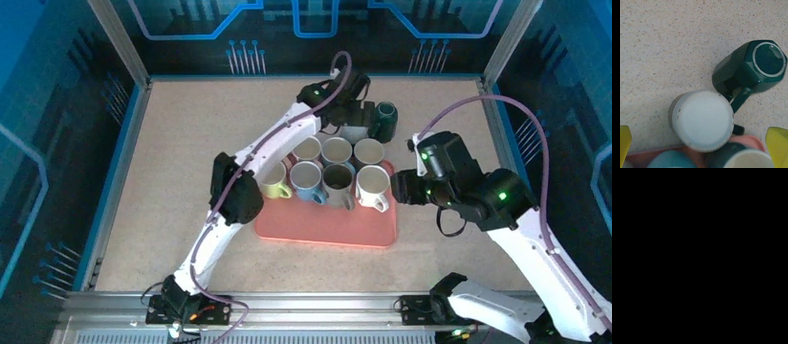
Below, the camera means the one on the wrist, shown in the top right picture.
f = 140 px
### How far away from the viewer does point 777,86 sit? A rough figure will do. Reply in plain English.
Its depth is about 12 inches.

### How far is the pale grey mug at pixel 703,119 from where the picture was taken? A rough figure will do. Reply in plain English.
6 inches or so.

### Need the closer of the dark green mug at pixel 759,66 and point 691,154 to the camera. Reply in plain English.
The nearer one is the dark green mug at pixel 759,66.

